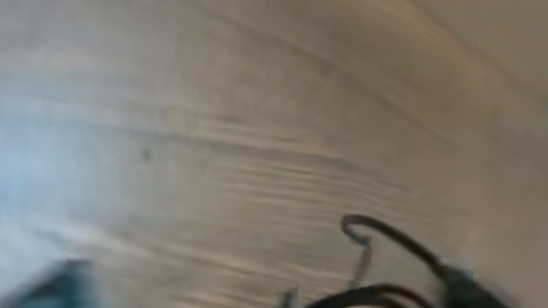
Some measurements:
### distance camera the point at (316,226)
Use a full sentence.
The range from the camera to the point at (316,226) is 51.2 centimetres.

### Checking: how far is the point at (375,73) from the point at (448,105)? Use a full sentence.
The direct distance between the point at (375,73) and the point at (448,105) works out to 15.6 centimetres.

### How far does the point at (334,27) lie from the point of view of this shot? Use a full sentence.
The point at (334,27) sits 57.4 centimetres from the camera.

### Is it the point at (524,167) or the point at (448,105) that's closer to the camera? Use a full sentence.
Of the point at (524,167) and the point at (448,105), the shallower in depth is the point at (448,105).

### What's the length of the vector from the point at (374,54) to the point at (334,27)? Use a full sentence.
The real-world distance between the point at (374,54) and the point at (334,27) is approximately 6.9 centimetres.

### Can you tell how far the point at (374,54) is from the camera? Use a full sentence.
The point at (374,54) appears at a camera distance of 61.3 centimetres.

